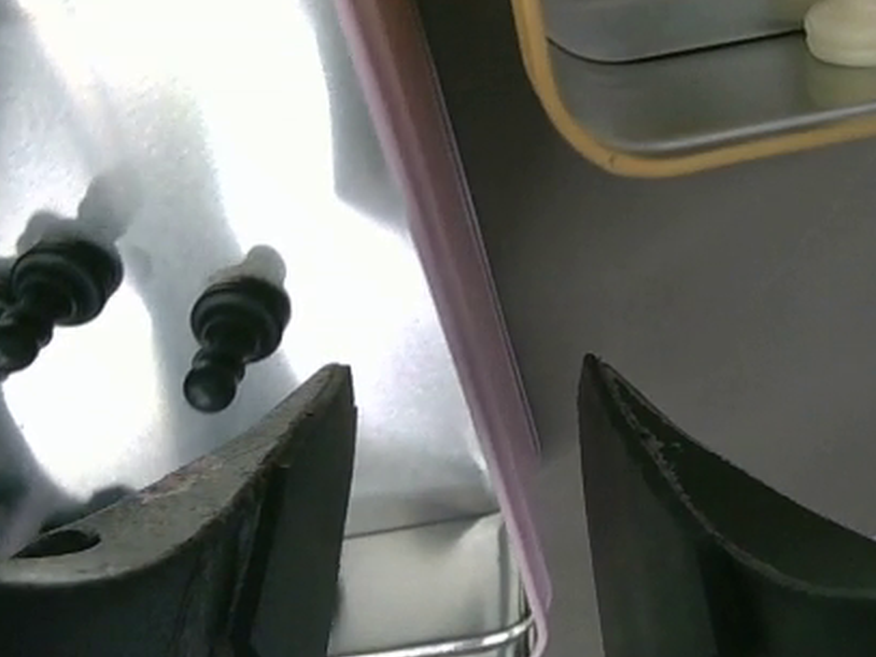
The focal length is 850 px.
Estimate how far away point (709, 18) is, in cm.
16.8
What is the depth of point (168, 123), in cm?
17.9
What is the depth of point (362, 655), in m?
0.221
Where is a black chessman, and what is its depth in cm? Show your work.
Pixel: (65, 278)
Edge pixels: (15, 261), (65, 327)
Size in pixels = √((65 − 15)² + (327 − 261)²) = 83 px
Actual size ≈ 1.8 cm
Depth = focal length × actual size / size in pixels = 850 × 1.8 / 83 = 18.4 cm
